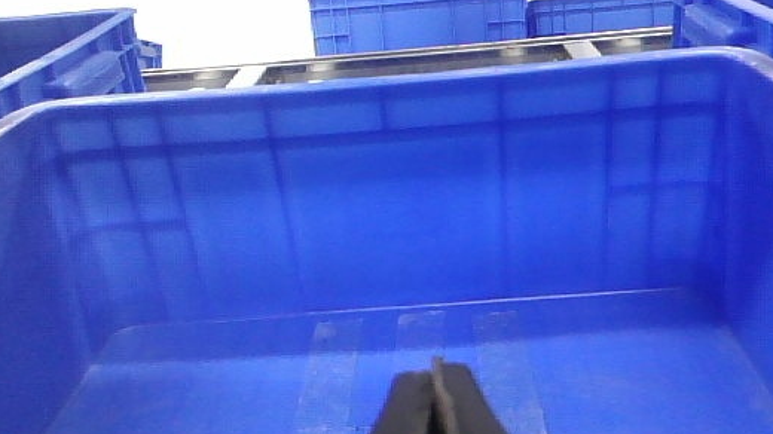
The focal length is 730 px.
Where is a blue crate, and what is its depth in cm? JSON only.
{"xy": [469, 11], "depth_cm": 148.2}
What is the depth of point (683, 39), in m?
0.684
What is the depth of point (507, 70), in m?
0.431
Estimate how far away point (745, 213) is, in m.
0.417
